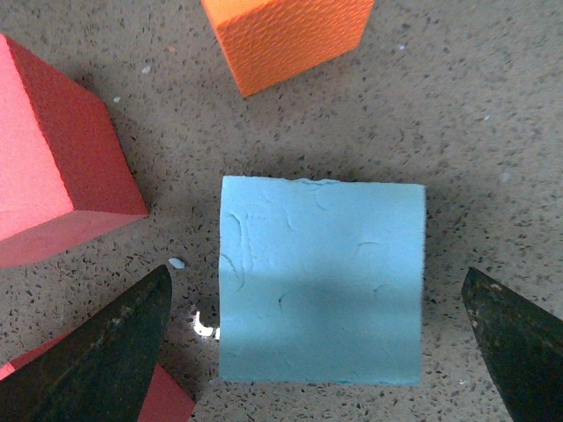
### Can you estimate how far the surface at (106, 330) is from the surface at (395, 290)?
7.1 cm

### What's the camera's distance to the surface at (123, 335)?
7.3 cm

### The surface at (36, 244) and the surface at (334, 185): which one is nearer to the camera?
The surface at (334, 185)

